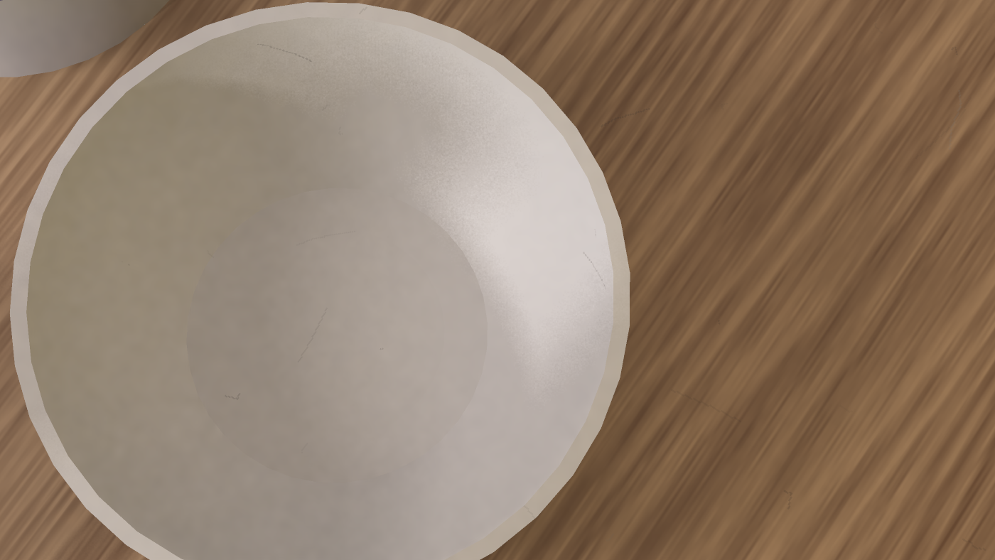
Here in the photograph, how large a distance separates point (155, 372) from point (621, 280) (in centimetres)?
9.6

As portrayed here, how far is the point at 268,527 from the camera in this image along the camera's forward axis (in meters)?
0.354

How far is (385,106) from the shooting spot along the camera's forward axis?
37.0cm

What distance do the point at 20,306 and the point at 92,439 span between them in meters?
0.028

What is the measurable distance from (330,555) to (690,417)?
0.078 metres

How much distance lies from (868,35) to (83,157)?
165 millimetres

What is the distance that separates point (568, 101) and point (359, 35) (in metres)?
0.054

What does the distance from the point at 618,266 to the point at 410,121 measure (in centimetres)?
5.9

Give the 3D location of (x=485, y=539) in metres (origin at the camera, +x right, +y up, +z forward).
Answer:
(-0.002, -0.046, 0.327)

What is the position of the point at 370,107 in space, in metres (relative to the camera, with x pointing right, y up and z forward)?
(-0.025, 0.034, 0.370)

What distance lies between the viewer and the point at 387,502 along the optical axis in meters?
0.360

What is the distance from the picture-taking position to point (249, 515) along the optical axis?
0.355 metres

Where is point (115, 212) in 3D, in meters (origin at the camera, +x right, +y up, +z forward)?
(-0.074, 0.013, 0.361)

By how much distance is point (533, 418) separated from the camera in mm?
357

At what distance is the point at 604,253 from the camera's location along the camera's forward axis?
34.3cm

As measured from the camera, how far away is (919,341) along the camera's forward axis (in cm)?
37.6

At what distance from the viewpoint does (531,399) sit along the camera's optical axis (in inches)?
14.15

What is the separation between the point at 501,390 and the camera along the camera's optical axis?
14.40 inches
